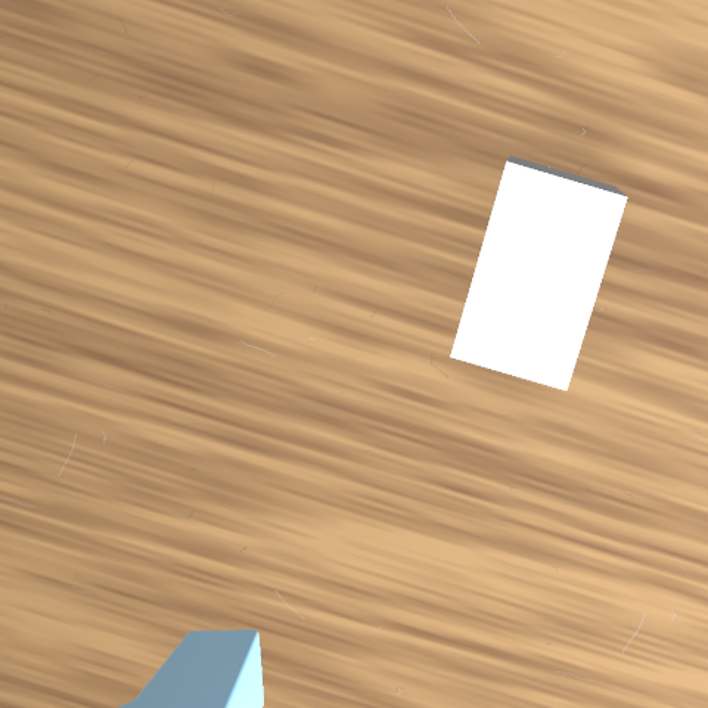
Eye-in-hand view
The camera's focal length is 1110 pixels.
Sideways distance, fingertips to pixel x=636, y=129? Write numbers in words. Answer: Right by five centimetres.
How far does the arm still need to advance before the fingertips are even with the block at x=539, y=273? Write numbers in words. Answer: Twenty-seven centimetres.
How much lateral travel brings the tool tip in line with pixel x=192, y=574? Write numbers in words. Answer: Left by fourteen centimetres.
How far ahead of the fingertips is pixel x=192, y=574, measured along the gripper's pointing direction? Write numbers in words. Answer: Thirty-three centimetres.
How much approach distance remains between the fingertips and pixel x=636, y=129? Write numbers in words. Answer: Thirty-three centimetres.
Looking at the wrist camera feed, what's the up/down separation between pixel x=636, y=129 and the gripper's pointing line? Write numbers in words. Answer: Up by five centimetres.
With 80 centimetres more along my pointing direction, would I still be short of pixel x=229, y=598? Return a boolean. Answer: False
